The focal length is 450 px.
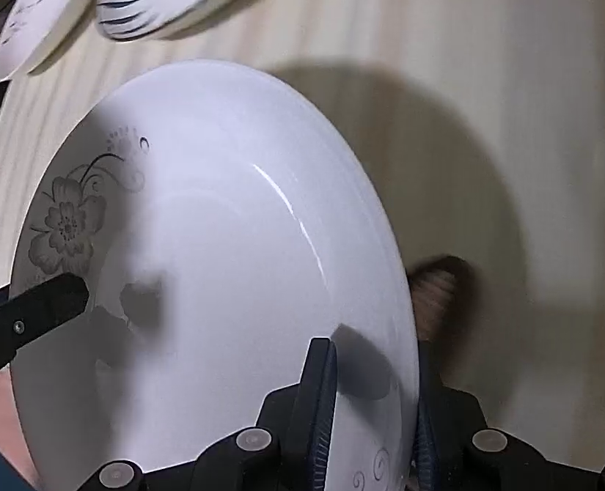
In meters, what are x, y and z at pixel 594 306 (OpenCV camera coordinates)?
(0.094, 0.021, 0.125)

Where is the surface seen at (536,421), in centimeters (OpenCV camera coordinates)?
(7.6, 6.0, 12.8)

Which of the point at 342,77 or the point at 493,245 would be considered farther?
the point at 342,77

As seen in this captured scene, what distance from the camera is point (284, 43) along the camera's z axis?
0.209 metres

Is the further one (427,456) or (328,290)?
(328,290)

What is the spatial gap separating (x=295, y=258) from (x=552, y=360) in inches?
3.58

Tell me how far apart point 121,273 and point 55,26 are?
10.74 inches

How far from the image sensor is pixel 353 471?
10.8 centimetres

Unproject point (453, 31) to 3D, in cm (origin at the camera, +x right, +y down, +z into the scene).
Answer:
(6.0, -9.0, 16.6)

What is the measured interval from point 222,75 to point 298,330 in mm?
82

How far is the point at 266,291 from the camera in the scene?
5.80 inches

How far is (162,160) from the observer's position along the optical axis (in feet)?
0.562

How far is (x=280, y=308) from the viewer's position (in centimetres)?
14.3

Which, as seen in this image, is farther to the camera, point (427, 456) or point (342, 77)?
point (342, 77)

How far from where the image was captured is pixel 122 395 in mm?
181

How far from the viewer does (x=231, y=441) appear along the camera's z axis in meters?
0.076

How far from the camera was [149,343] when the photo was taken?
0.174 metres

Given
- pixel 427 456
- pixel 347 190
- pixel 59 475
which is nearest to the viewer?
pixel 427 456

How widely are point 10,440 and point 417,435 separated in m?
0.347

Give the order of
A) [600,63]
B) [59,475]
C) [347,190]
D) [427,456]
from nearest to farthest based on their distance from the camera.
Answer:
[427,456]
[347,190]
[600,63]
[59,475]

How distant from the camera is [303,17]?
207 millimetres

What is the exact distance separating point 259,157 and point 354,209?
5.1cm

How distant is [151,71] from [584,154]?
0.514 ft
